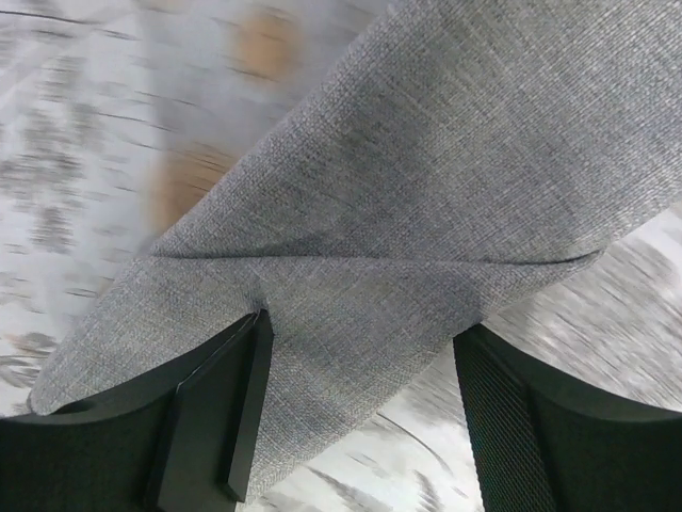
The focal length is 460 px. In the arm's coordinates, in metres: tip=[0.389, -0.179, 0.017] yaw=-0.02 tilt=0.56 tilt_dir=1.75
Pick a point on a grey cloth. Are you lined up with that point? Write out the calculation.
Grey cloth: at (508, 125)
Spot straight below the gripper: (358, 318)
Offset right in the image ≈ 0.041 m
Offset up in the image ≈ 0.061 m
Image right, in the arm's axes = (cos(yaw), sin(yaw)) = (cos(-0.02), sin(-0.02)) = (1.000, -0.020)
Image up, in the arm's axes = (-sin(yaw), cos(yaw)) = (0.020, 1.000)
Move = offset right × image right + offset up × image up = 0.041 × (1.000, -0.020) + 0.061 × (0.020, 1.000) = (0.042, 0.060) m
New position = tip + move = (0.389, -0.179) + (0.042, 0.060) = (0.431, -0.119) m
Distance to move = √(0.042² + 0.060²) = 0.073 m
Lined up (within 0.02 m)? 0.073 ≥ 0.02, so no
